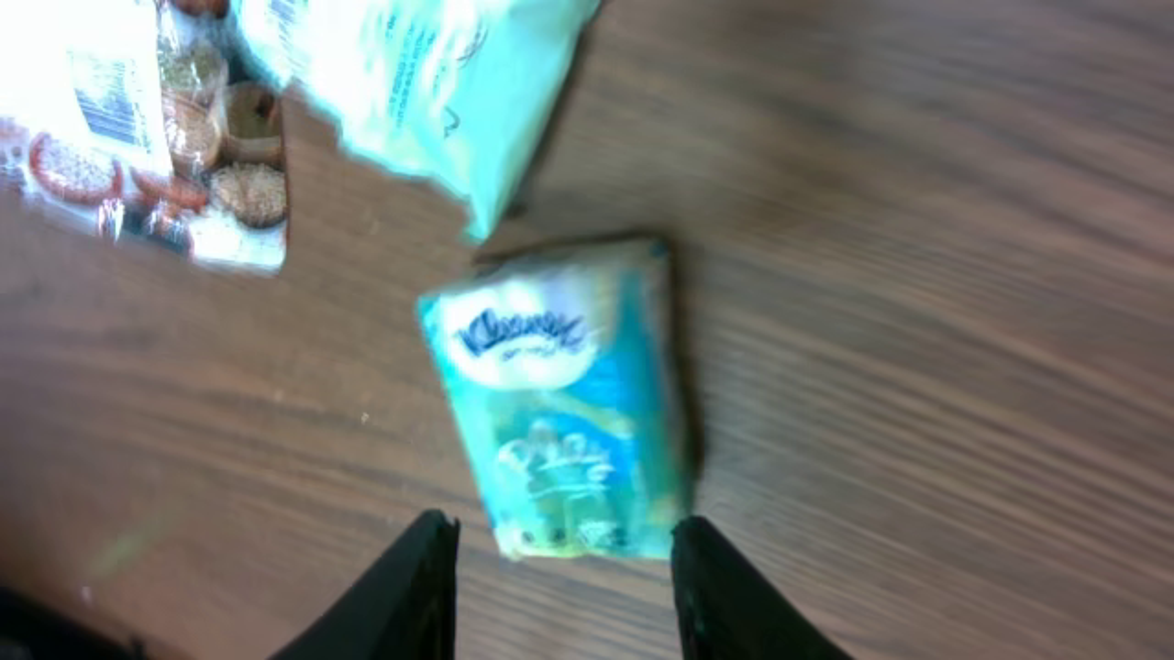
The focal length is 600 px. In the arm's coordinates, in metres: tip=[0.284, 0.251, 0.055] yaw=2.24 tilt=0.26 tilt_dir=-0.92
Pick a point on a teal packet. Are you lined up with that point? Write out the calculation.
Teal packet: pixel (543, 330)
Going straight down, the gripper lands at: (626, 423)
Offset right in the picture ≈ -0.018 m
Offset up in the picture ≈ 0.019 m
Picture right, in the arm's axes = (cos(yaw), sin(yaw)) = (cos(2.24), sin(2.24)) = (-0.620, 0.784)
Picture up, in the arm's axes = (-sin(yaw), cos(yaw)) = (-0.784, -0.620)
Move = offset right · picture right + offset up · picture up = -0.018 · (-0.620, 0.784) + 0.019 · (-0.784, -0.620) = (-0.004, -0.026) m
New position = tip + move = (0.284, 0.251) + (-0.004, -0.026) = (0.280, 0.225) m
Length of the move = √((-0.004)² + (-0.026)²) = 0.026 m
Lined up (within 0.02 m)? 0.026 ≥ 0.02, so no
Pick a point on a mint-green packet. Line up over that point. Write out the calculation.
Mint-green packet: pixel (433, 74)
Going straight down, the gripper lands at: (626, 423)
Offset right in the picture ≈ -0.041 m
Offset up in the picture ≈ 0.068 m
Picture right, in the arm's axes = (cos(yaw), sin(yaw)) = (cos(2.24), sin(2.24)) = (-0.620, 0.784)
Picture up, in the arm's axes = (-sin(yaw), cos(yaw)) = (-0.784, -0.620)
Move = offset right · picture right + offset up · picture up = -0.041 · (-0.620, 0.784) + 0.068 · (-0.784, -0.620) = (-0.028, -0.074) m
New position = tip + move = (0.284, 0.251) + (-0.028, -0.074) = (0.256, 0.177) m
Length of the move = √((-0.028)² + (-0.074)²) = 0.079 m
Lined up already (within 0.02 m)? 0.079 ≥ 0.02, so no
